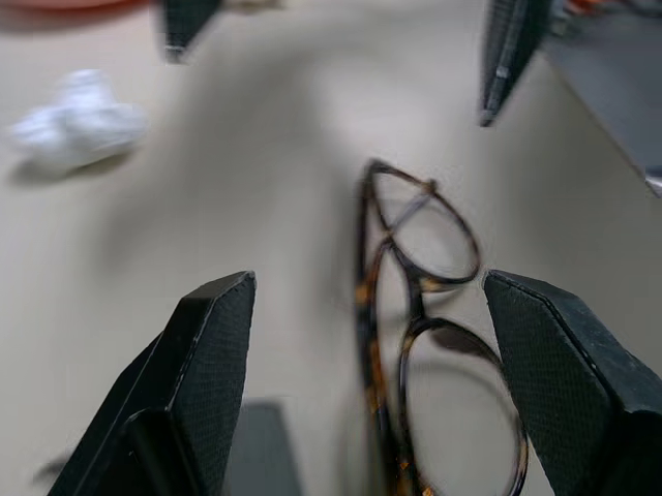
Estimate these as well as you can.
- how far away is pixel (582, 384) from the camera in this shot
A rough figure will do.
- about 6 cm
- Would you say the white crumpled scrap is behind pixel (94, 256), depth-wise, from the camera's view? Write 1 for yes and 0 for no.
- 1
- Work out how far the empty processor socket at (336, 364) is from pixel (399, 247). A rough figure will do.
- no empty processor socket visible
